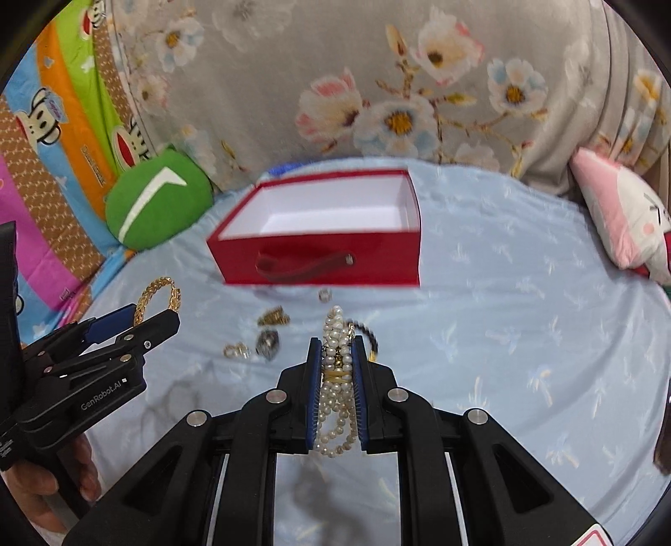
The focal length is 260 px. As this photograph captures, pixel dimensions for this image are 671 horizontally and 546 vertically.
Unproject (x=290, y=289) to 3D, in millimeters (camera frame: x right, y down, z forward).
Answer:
(-72, 10, 393)

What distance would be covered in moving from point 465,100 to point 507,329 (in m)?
0.52

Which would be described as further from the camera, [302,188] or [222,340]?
[302,188]

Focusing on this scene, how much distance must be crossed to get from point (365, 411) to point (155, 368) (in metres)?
0.38

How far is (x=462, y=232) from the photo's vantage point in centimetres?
44.5

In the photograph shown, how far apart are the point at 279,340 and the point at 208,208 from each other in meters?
0.59

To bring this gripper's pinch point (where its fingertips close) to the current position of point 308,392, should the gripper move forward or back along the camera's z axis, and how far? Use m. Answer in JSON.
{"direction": "back", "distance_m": 0.053}

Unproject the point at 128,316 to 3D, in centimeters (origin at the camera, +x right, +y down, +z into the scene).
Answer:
(-17.3, 2.8, 16.2)

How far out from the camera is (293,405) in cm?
7.3

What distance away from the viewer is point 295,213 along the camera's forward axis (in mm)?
585

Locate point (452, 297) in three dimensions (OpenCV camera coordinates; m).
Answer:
(0.156, 0.020, 0.329)

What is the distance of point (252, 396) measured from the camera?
0.866 feet

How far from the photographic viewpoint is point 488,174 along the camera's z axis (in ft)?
1.78

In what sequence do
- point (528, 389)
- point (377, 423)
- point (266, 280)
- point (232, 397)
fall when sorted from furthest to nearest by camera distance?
point (266, 280) > point (232, 397) > point (528, 389) > point (377, 423)

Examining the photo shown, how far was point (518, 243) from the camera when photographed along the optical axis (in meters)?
0.40

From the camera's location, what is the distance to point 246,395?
0.27 m

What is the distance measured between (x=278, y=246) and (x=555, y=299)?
423mm

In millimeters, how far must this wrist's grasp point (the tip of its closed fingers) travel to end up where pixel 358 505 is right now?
162

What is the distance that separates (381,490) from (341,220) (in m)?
0.47

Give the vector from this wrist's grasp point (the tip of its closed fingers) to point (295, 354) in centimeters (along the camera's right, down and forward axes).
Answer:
(-5.1, 5.0, 17.3)

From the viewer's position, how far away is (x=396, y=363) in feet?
0.90

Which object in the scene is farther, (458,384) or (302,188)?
(302,188)

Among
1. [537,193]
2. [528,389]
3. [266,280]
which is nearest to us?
[528,389]

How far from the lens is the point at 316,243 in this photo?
0.34 meters

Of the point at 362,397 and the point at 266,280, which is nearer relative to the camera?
the point at 362,397

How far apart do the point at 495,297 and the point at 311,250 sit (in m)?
0.27

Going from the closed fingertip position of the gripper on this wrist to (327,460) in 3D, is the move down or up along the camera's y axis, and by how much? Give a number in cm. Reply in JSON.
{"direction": "down", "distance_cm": 12.9}
